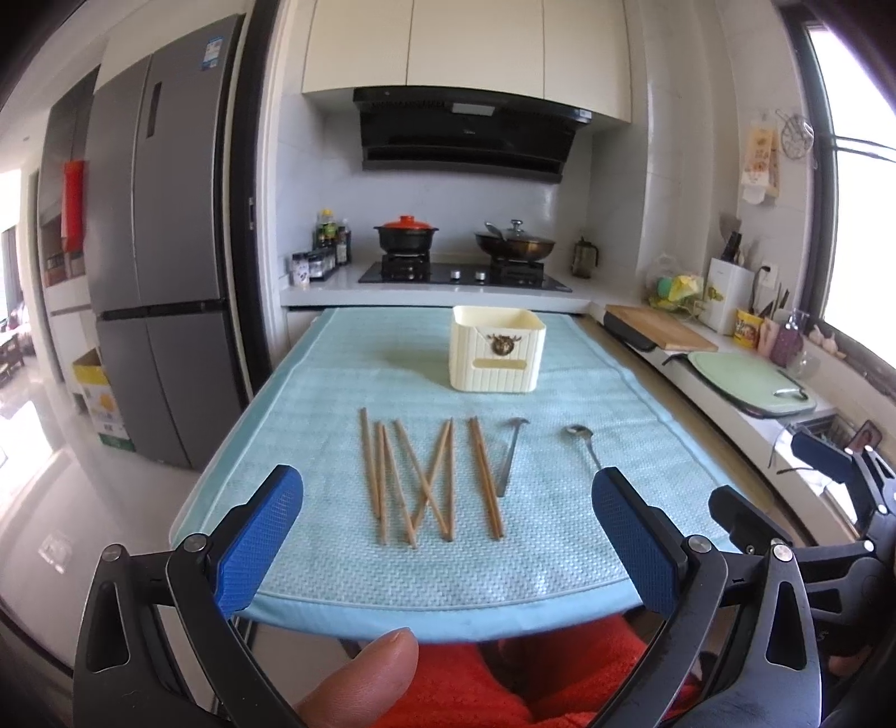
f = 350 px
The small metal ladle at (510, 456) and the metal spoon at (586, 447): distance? Around 0.133 metres
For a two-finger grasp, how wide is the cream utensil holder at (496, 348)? Around 0.163 metres
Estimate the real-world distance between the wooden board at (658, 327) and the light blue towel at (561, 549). Around 0.733 metres
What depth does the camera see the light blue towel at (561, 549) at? Around 0.327 metres
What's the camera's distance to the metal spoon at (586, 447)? Around 0.493 metres
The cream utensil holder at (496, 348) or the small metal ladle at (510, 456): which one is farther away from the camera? The cream utensil holder
